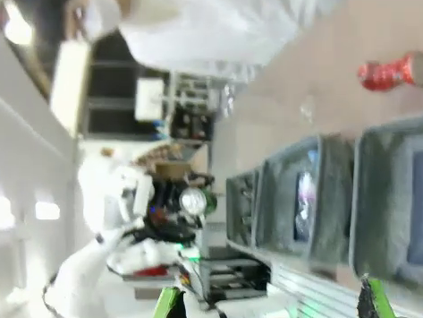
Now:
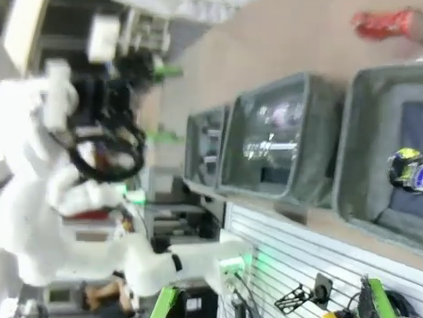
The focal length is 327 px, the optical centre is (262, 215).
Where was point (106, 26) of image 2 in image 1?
[151, 87]
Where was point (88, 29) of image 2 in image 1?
[134, 90]
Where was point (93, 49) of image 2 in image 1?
[140, 109]
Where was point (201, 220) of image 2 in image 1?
[256, 273]
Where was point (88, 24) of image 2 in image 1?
[132, 85]
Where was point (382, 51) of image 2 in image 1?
[390, 102]
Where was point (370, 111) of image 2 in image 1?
[382, 166]
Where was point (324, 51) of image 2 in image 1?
[340, 107]
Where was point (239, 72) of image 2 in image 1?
[269, 132]
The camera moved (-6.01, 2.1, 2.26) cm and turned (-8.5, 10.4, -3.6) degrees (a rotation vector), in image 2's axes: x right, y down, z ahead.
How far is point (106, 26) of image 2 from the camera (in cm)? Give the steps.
Match in image 1: (151, 87)
Lens distortion: too large to triangulate
Depth by eye ~ 385.2 cm
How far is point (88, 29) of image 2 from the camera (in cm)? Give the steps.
Match in image 1: (134, 90)
Lens distortion: too large to triangulate
Depth by eye ~ 430.1 cm
